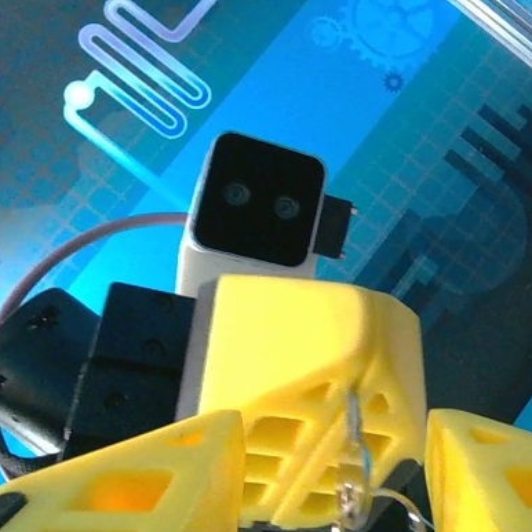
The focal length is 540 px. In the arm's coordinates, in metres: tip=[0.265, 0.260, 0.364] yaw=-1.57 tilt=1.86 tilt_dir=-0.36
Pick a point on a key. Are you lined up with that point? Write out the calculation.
Key: pixel (352, 459)
Where the gripper would land if it went straight down: (333, 436)
Error right in the image ≈ -0.006 m (measured parallel to the ground, though from here the point appears right of the landing spot)
Error up in the image ≈ 0.016 m (measured parallel to the ground, though from here the point appears below the landing spot)
Image right, in the arm's axes = (cos(yaw), sin(yaw)) = (cos(-1.57), sin(-1.57)) = (0.001, -1.000)
Image up, in the arm's axes = (-sin(yaw), cos(yaw)) = (1.000, 0.001)
Move = error right × image right + error up × image up = -0.006 × (0.001, -1.000) + 0.016 × (1.000, 0.001) = (0.016, 0.006) m
New position = tip + move = (0.265, 0.260) + (0.016, 0.006) = (0.281, 0.266) m
Distance to move = √(0.016² + 0.006²) = 0.017 m
Lined up (within 0.02 m)? 0.017 < 0.02, so yes
